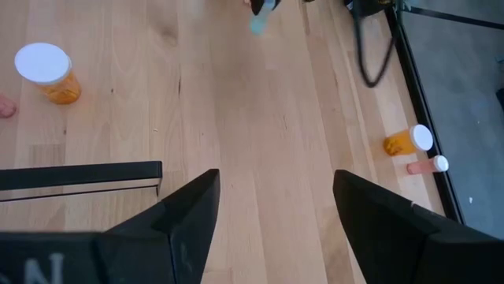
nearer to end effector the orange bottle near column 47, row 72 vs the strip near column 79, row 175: strip
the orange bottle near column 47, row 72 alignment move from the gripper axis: 22.1 cm to the left, 3.0 cm up
